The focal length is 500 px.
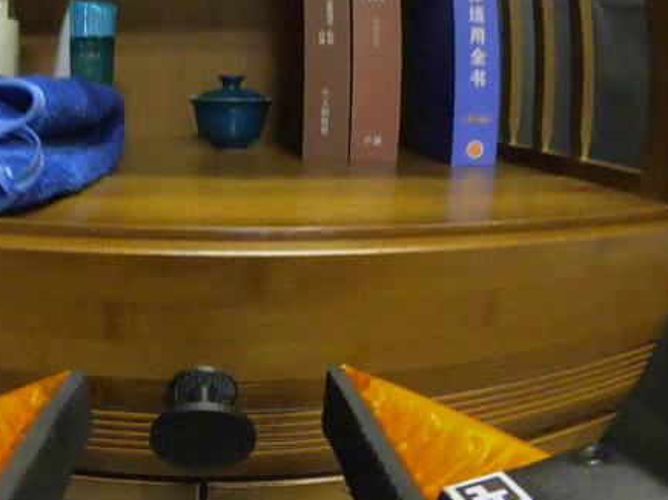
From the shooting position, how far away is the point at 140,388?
191 millimetres

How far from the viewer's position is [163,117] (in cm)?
49.5

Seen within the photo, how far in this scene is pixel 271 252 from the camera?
0.600 ft

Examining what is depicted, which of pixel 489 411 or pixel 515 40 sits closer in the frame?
pixel 489 411

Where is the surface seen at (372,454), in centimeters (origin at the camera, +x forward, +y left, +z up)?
(11.2, -1.2, -5.6)

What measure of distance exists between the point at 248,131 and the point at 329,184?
0.161 meters

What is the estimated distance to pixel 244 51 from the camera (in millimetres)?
488

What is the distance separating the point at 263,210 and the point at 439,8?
0.929 feet

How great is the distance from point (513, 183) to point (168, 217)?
8.72 inches

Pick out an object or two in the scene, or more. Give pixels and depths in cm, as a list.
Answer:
- drawer (198, 324): 18.6 cm

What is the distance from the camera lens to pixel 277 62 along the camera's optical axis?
0.500 m

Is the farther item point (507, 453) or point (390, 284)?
point (390, 284)

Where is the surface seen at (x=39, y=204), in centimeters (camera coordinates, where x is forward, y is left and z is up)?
(19.7, 13.1, 2.0)

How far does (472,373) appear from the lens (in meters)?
0.229

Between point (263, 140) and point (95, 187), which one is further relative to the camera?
point (263, 140)

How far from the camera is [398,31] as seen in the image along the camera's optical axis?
35.8 cm

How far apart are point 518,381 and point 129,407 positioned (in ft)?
0.608

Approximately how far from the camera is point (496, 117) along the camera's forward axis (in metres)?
0.380
